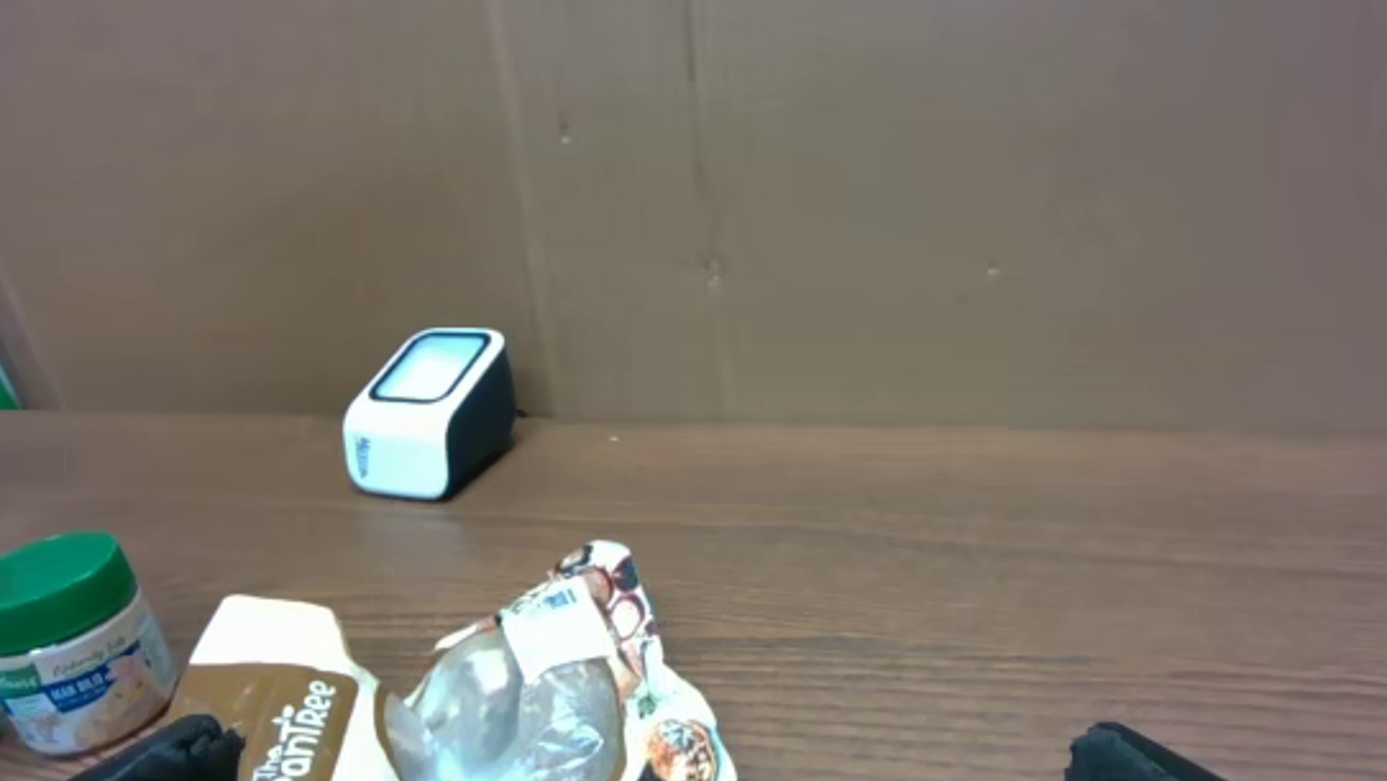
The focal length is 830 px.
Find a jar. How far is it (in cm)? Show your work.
Position in the image: (52, 613)
Edge pixels: (19, 549), (114, 739)
Size in the image = √((114 − 19)² + (739 − 549)²) = 212 px
True size ≈ 9.8 cm
Distance from the camera = focal length × true size / size in the image = 830 × 9.8 / 212 = 38.4 cm
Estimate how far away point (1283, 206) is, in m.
0.486
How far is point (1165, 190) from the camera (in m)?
0.500
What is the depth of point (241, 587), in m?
0.504
